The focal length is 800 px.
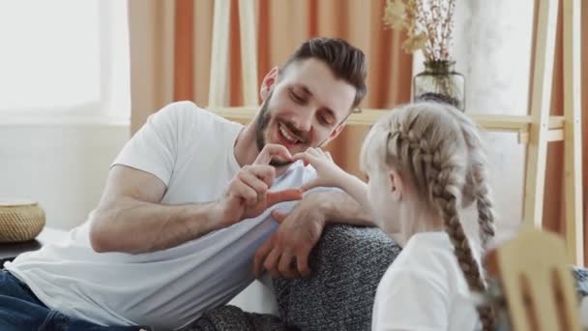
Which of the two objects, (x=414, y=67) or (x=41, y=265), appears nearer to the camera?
(x=41, y=265)

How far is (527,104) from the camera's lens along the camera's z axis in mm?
2469

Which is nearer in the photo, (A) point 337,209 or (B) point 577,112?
(A) point 337,209

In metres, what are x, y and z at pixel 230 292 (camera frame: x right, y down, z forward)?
(-0.13, 0.26, 1.63)

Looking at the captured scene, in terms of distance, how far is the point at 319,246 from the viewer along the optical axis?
152 cm

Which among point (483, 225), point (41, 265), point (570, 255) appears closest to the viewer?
point (483, 225)

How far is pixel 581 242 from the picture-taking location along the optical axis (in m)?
2.14

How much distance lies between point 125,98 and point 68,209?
0.53 metres

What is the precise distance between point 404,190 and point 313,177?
589 mm

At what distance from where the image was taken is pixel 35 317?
1.52 metres

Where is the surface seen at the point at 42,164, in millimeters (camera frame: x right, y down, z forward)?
(-1036, -6, 3281)

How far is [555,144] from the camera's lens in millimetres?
2346

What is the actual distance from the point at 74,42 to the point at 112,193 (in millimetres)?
1865

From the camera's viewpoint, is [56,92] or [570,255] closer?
[570,255]

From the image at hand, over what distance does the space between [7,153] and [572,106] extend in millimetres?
2193

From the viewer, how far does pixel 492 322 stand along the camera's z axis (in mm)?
862

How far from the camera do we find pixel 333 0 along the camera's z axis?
8.95ft

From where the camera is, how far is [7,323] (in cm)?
151

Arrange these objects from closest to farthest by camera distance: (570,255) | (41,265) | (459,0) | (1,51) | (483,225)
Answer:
1. (483,225)
2. (41,265)
3. (570,255)
4. (459,0)
5. (1,51)

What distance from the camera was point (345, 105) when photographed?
5.42 feet

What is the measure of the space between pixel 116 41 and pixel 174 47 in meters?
0.31

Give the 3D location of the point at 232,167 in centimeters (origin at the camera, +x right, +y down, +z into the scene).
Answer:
(-13, 0, 164)

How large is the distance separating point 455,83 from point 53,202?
6.32ft
